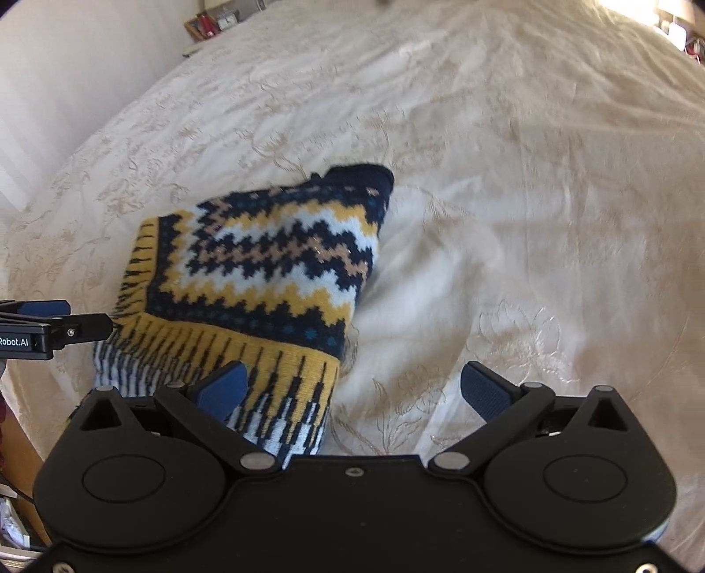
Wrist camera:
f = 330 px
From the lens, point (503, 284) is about 204 millimetres away.
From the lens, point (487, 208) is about 236 millimetres away.
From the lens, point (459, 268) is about 214 millimetres away.
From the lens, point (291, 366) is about 160 millimetres away.
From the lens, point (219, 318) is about 187 millimetres away.
